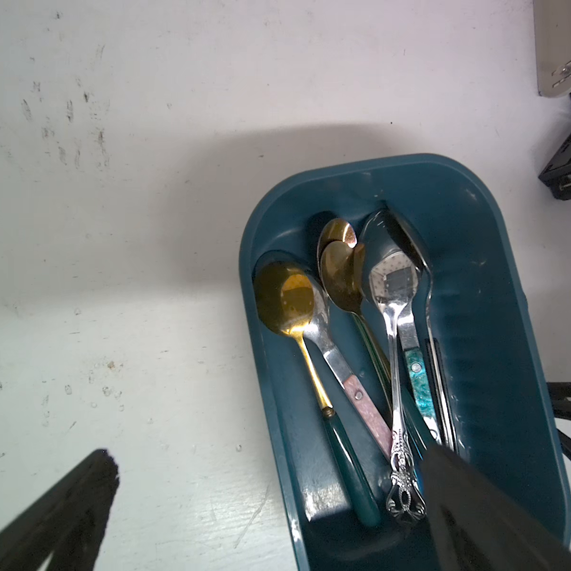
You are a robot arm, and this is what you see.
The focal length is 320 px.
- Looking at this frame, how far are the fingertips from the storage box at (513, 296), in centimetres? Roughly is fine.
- ~18 cm
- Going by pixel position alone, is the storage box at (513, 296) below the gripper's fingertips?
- no
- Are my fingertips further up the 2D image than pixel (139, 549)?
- yes
